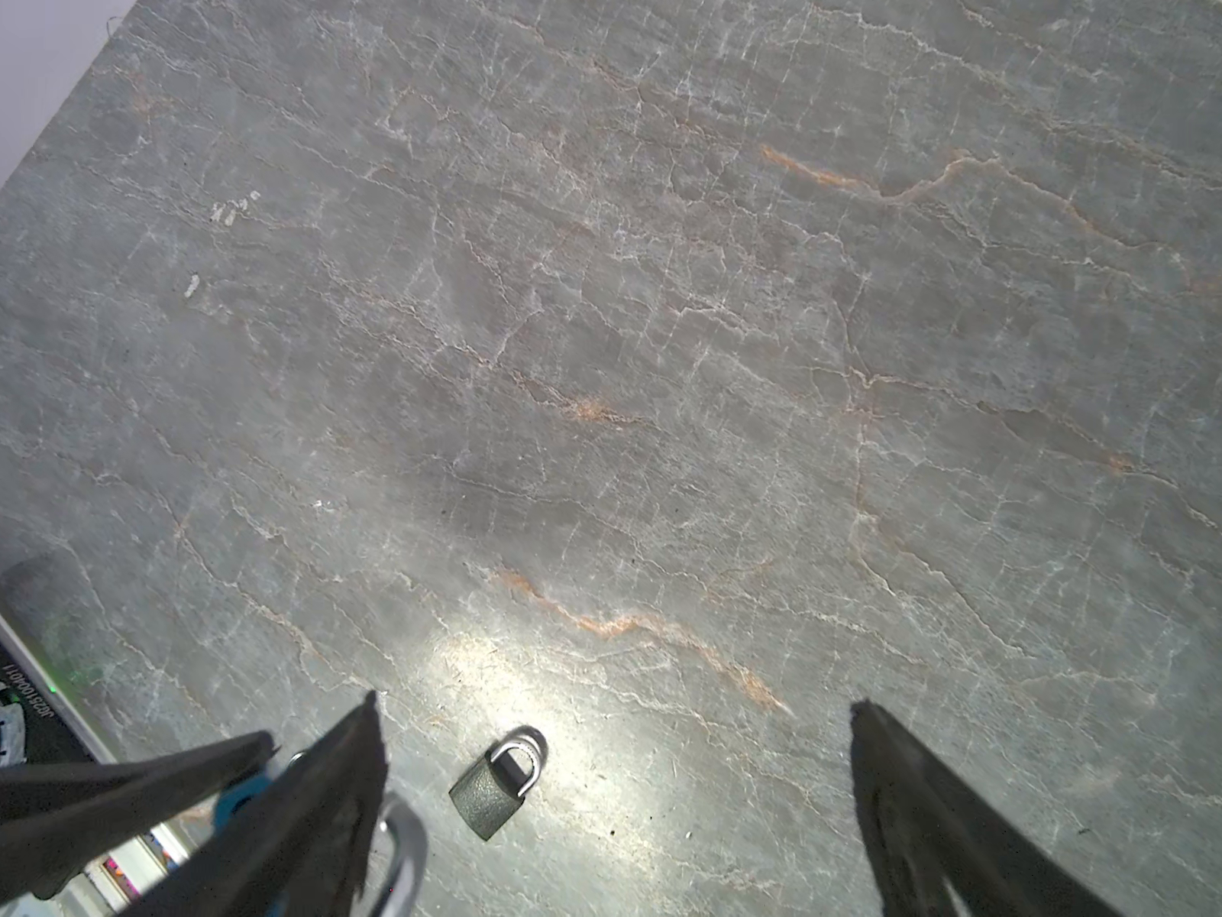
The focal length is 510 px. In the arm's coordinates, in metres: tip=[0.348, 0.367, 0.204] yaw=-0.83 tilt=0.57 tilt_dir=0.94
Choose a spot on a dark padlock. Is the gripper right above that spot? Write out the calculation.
Dark padlock: pixel (487, 797)
Going straight down, the gripper lands at: (655, 573)
Offset right in the image ~ -0.091 m
Offset up in the image ~ -0.110 m
Image right, in the arm's axes = (cos(yaw), sin(yaw)) = (cos(-0.83), sin(-0.83)) = (0.675, -0.738)
Image up, in the arm's axes = (-sin(yaw), cos(yaw)) = (0.738, 0.675)
Move = offset right * image right + offset up * image up = -0.091 * (0.675, -0.738) + (-0.110) * (0.738, 0.675) = (-0.143, -0.007) m
New position = tip + move = (0.348, 0.367) + (-0.143, -0.007) = (0.205, 0.360) m
Length of the move = sqrt((-0.143)**2 + (-0.007)**2) = 0.143 m
Lined up (within 0.02 m)? 0.143 >= 0.02, so no
